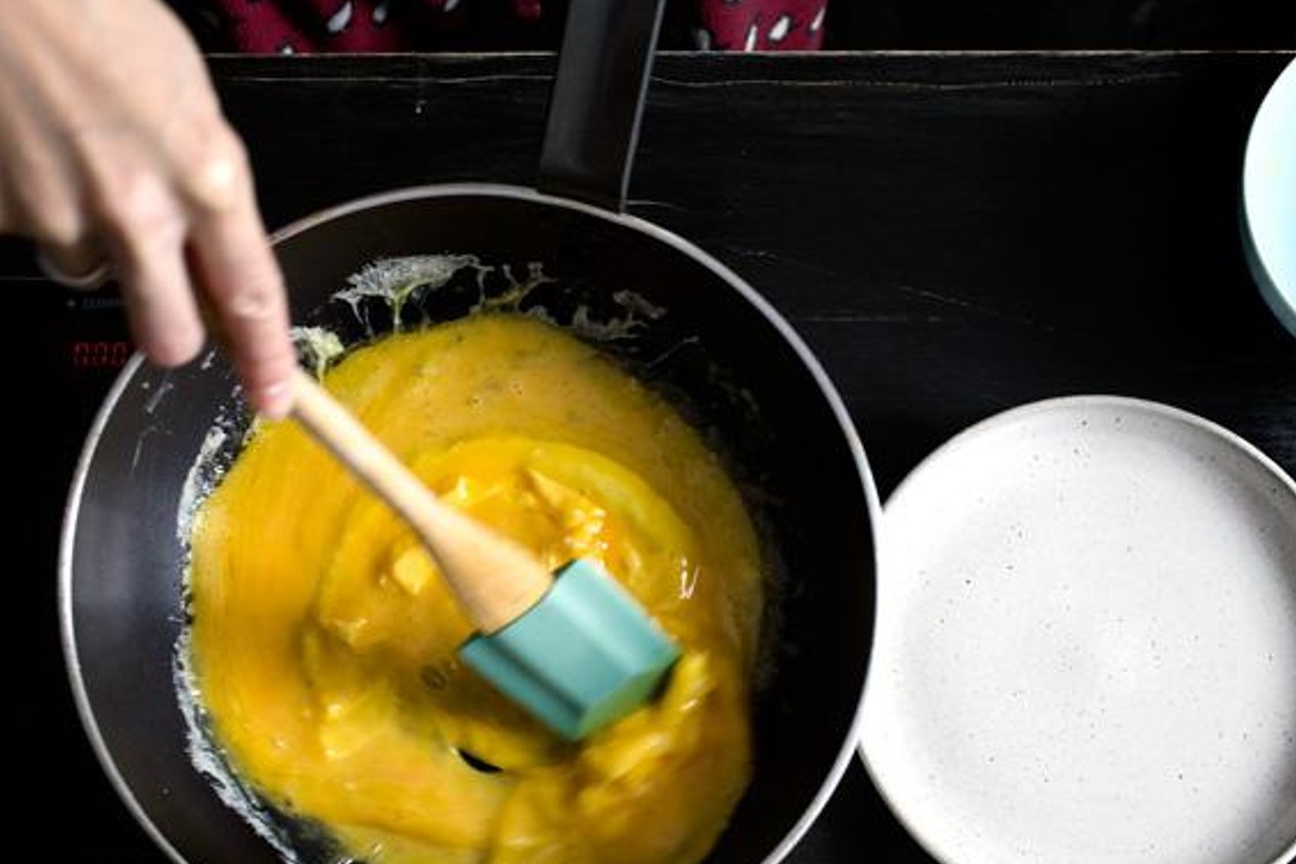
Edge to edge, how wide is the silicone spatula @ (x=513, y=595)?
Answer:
5.0 cm
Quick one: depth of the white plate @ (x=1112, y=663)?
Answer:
88.8 cm
